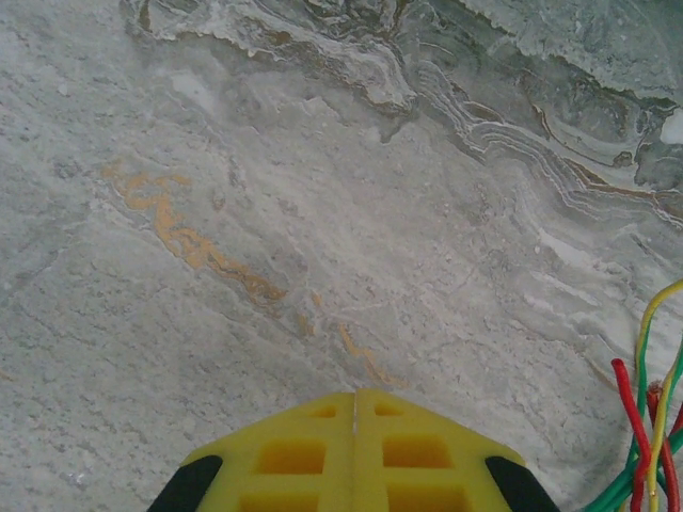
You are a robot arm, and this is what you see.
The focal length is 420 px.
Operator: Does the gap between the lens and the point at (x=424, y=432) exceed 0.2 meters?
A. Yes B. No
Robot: B. No
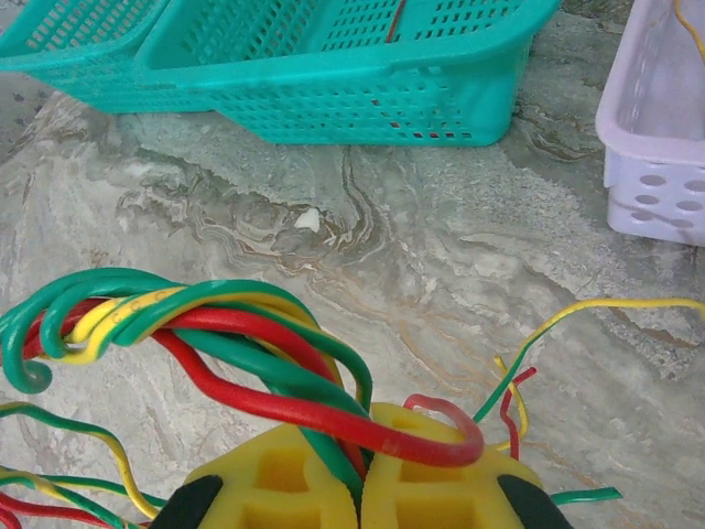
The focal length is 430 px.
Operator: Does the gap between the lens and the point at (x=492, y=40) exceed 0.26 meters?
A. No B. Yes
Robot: A. No
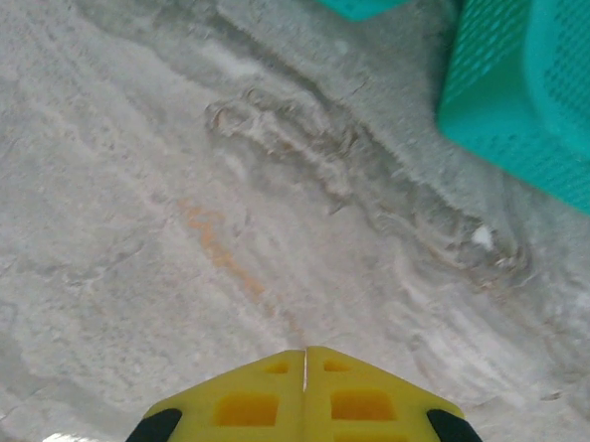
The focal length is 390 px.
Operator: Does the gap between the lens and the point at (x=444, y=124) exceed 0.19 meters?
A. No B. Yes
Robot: B. Yes
